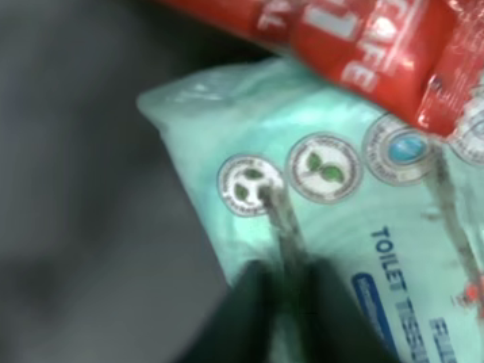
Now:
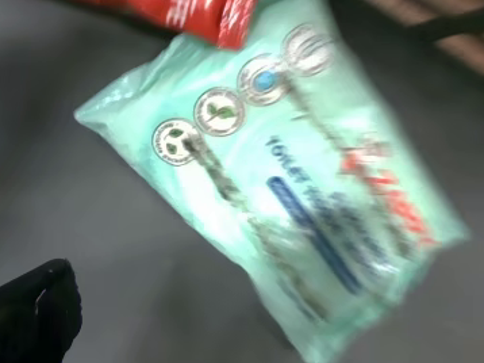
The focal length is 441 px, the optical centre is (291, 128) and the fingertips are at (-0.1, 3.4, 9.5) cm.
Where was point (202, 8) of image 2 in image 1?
[400, 67]
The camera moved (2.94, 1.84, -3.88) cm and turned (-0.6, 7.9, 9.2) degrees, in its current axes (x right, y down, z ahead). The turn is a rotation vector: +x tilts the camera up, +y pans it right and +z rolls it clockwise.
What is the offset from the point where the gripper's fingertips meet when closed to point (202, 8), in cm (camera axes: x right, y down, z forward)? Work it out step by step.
Same point in image 1: (400, 67)
Lens distortion: small
Without the rotation = (400, 67) rotated by (0.6, -7.9, -9.2) degrees = (326, 52)
Parallax in x = 326 - 202 = 124 px
Pixels from centre = 326 - 291 = 35 px
Depth = (focal length * move right - pixels from centre * move ahead) / parallax = (441 * 2.94 - 35 * (-3.88)) / 124 = (1296.54 - (-135.8)) / 124 = 1432.34 / 124 = 11.6 cm
Right of the camera = (x - centre x) * depth / focal length = (202 - 291) * 11.6 / 441 = -2.3 cm
Down from the camera = (y - centre y) * depth / focal length = (8 - 128) * 11.6 / 441 = -3.2 cm
From the fingertips = (right, down, depth) - fingertips = (-2.3, -3.2, 11.6) - (-0.1, 3.4, 9.5) = (-2.2, -6.6, 2.1) cm
Is that point where the fingertips would close? no
